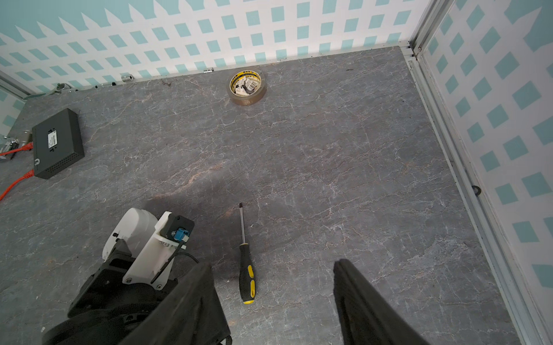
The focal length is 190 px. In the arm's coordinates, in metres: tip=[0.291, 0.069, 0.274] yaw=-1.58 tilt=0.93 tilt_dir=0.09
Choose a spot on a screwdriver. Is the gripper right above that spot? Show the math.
Screwdriver: at (246, 282)
Spot straight below the gripper: (291, 271)
Error right in the picture ≈ -0.072 m
Error up in the picture ≈ -0.015 m
Picture right, in the arm's axes = (cos(yaw), sin(yaw)) = (cos(-1.58), sin(-1.58)) = (-0.009, -1.000)
Picture up, in the arm's axes = (-sin(yaw), cos(yaw)) = (1.000, -0.009)
Move = error right × picture right + error up × picture up = -0.072 × (-0.009, -1.000) + (-0.015) × (1.000, -0.009) = (-0.014, 0.072) m
Target = tip + move = (0.291, 0.069) + (-0.014, 0.072) = (0.277, 0.141) m
Distance to move = √((-0.014)² + 0.072²) = 0.073 m
Lined up (within 0.02 m)? 0.073 ≥ 0.02, so no
